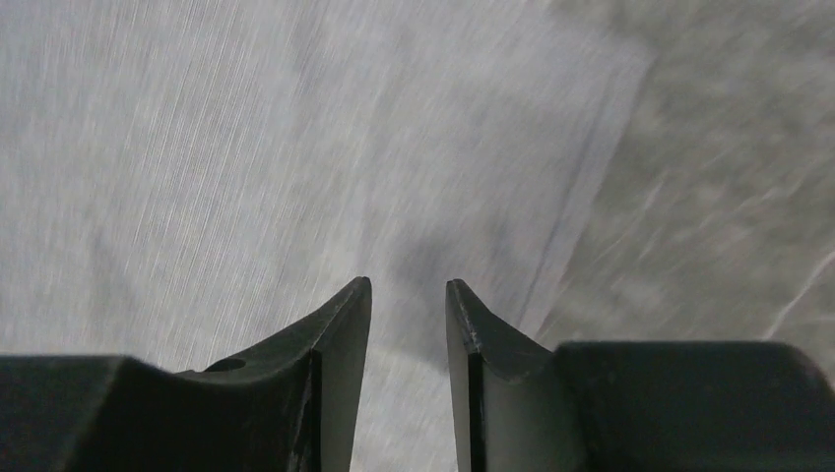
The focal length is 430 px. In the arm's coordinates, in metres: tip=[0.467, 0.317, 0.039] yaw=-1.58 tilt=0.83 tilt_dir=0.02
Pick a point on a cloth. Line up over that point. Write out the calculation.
Cloth: pixel (265, 147)
Where the gripper would land: (413, 277)
Offset right in the image ≈ -0.059 m
Offset up in the image ≈ 0.052 m
Image right, in the arm's axes = (cos(yaw), sin(yaw)) = (cos(-1.58), sin(-1.58)) = (-0.009, -1.000)
Image up, in the arm's axes = (-sin(yaw), cos(yaw)) = (1.000, -0.009)
Move = offset right * image right + offset up * image up = -0.059 * (-0.009, -1.000) + 0.052 * (1.000, -0.009) = (0.053, 0.059) m
Goal = tip + move = (0.467, 0.317) + (0.053, 0.059) = (0.520, 0.376) m
Distance to move = sqrt(0.053^2 + 0.059^2) = 0.079 m
Lined up before moving (within 0.02 m)? 0.079 >= 0.02, so no
